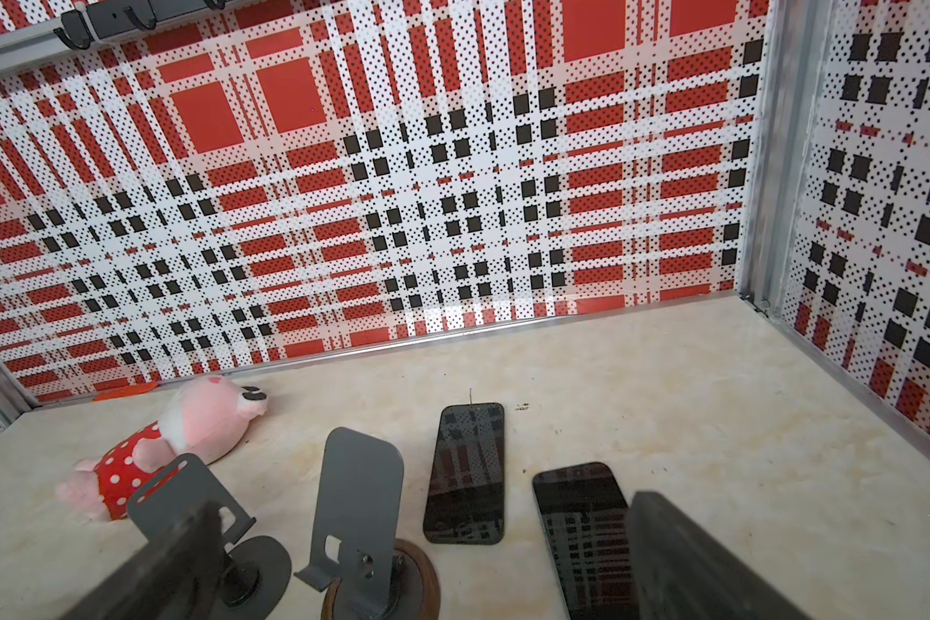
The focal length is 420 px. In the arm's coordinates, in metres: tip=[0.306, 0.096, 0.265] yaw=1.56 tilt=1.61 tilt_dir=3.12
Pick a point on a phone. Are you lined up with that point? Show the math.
Phone: at (466, 492)
Where the gripper would land, going straight down: below the picture
Offset right in the picture ≈ -0.012 m
Offset up in the picture ≈ 0.219 m
Picture right, in the arm's axes = (cos(yaw), sin(yaw)) = (cos(1.56), sin(1.56)) = (0.011, 1.000)
Picture up, in the arm's axes = (-sin(yaw), cos(yaw)) = (-1.000, 0.011)
Move = offset right * picture right + offset up * picture up = -0.012 * (0.011, 1.000) + 0.219 * (-1.000, 0.011) = (-0.219, -0.010) m
Goal = tip + move = (0.306, 0.096) + (-0.219, -0.010) = (0.087, 0.086) m
Length of the move = sqrt((-0.219)^2 + (-0.010)^2) = 0.219 m
Lined up (within 0.02 m)? 0.219 >= 0.02, so no
